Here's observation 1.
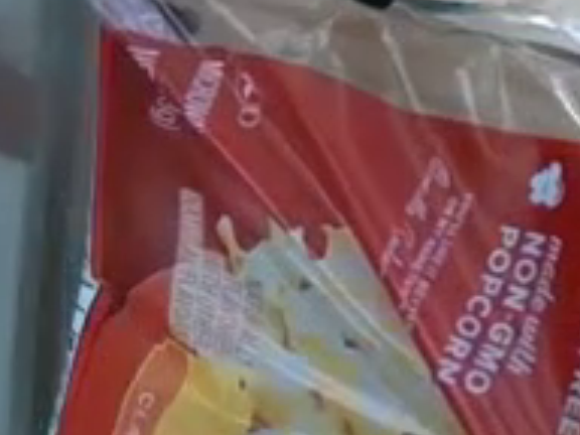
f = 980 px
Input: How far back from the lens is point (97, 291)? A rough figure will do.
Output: approximately 13 cm
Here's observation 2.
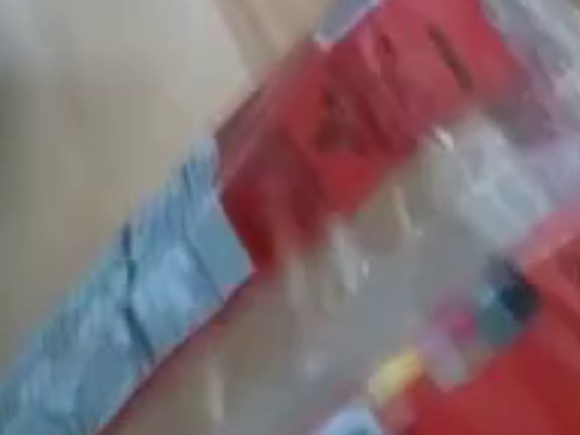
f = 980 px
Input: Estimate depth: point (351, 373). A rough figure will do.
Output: approximately 16 cm
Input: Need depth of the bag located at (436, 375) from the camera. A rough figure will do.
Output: approximately 15 cm
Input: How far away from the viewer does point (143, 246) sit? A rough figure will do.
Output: approximately 19 cm
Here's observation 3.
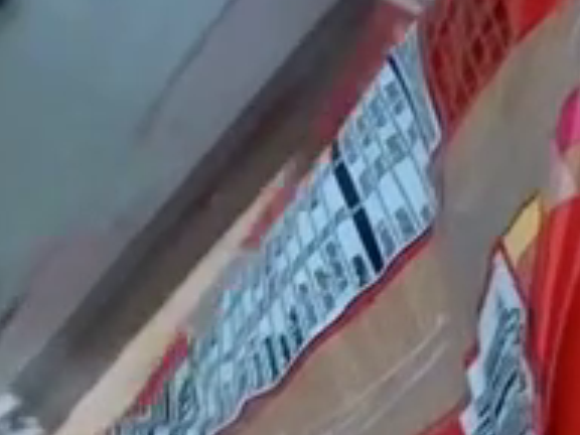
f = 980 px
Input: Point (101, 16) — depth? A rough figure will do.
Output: approximately 129 cm
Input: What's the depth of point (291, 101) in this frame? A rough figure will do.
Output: approximately 30 cm
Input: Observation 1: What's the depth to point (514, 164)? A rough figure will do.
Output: approximately 10 cm
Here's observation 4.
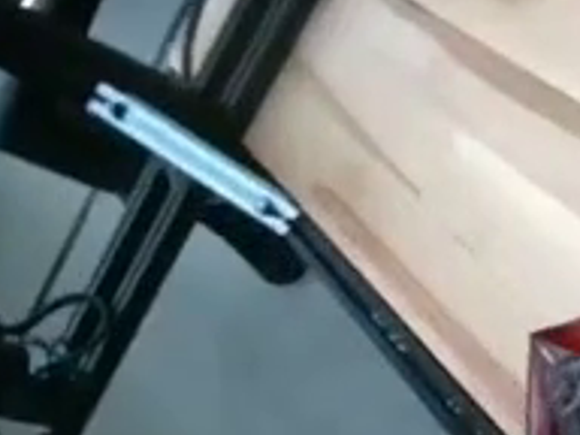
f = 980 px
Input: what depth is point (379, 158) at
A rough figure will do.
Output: approximately 59 cm
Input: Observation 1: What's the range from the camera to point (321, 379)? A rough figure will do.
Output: approximately 11 cm
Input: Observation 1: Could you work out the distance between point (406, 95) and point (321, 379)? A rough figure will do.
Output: approximately 3 cm
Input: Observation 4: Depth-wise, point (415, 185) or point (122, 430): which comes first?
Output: point (415, 185)
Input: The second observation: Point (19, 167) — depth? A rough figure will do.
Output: approximately 23 cm
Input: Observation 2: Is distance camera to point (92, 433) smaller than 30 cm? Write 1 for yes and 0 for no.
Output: 1
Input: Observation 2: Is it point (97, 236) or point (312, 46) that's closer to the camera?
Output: point (312, 46)
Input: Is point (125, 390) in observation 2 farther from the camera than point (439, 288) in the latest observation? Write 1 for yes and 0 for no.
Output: 0
